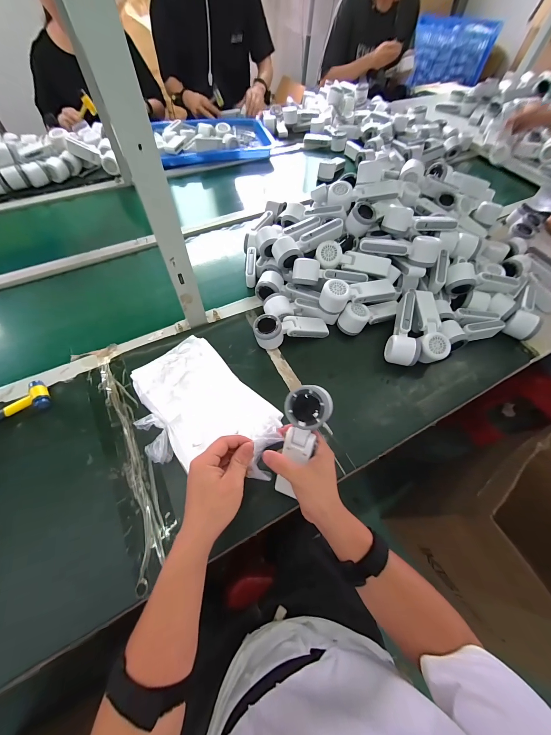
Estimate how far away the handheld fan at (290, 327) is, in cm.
58.0
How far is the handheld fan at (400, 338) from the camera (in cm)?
59.7
